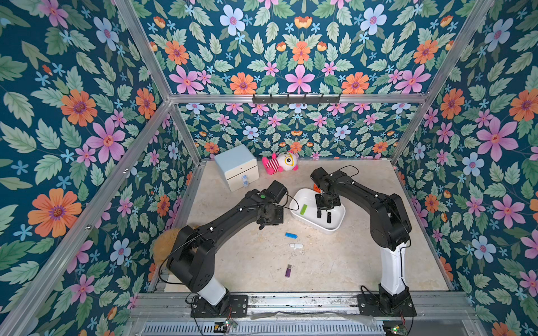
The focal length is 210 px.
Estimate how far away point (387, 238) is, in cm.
54.0
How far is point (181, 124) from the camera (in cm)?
105.2
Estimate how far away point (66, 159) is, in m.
0.536
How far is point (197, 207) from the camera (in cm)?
102.6
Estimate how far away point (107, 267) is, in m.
0.654
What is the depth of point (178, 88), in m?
0.927
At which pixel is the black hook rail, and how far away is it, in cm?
(288, 100), 94.1 cm
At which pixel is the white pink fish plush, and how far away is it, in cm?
(282, 161), 111.9 cm
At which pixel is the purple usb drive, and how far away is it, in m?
(287, 273), 0.828 m
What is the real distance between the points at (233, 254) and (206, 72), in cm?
79.0
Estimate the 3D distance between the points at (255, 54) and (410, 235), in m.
0.840
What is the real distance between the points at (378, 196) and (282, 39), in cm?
66.6
